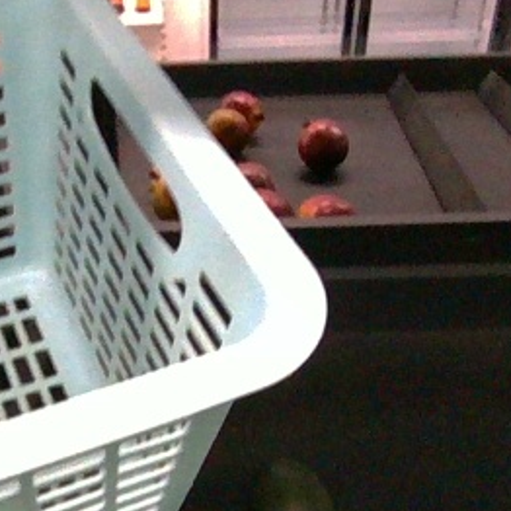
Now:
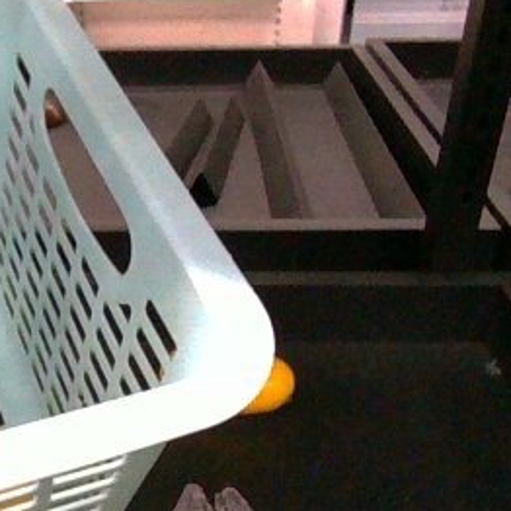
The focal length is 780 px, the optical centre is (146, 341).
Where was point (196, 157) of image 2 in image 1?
hidden
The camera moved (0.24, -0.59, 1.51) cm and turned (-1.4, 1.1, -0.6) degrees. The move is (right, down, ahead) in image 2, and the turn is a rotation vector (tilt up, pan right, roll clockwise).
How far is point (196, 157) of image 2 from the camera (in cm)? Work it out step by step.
Same point in image 1: hidden, so can't triangulate
Depth by eye ~ 114.8 cm
